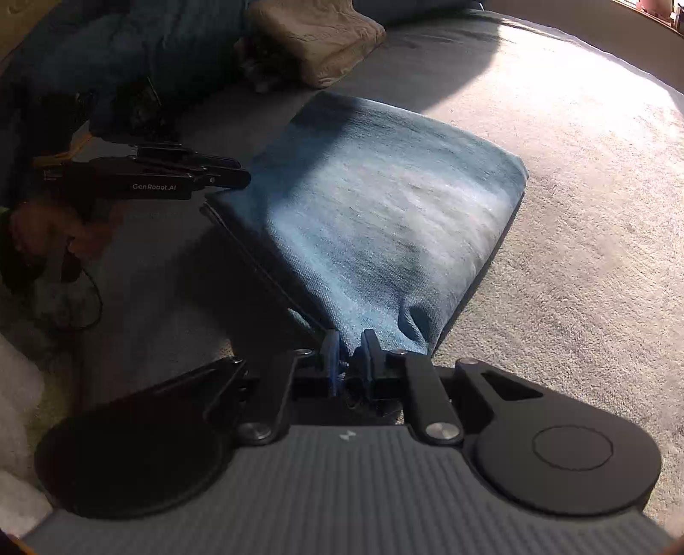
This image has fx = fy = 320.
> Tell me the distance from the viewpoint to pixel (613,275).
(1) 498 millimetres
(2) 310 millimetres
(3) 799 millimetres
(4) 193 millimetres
4
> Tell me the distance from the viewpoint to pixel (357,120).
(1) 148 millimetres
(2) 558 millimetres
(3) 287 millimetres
3
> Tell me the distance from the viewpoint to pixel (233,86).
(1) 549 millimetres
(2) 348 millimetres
1
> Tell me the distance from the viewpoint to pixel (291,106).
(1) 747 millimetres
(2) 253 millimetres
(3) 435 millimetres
3
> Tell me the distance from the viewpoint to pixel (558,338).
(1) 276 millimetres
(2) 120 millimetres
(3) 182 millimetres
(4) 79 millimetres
3
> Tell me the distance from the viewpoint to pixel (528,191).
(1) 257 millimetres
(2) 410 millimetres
1
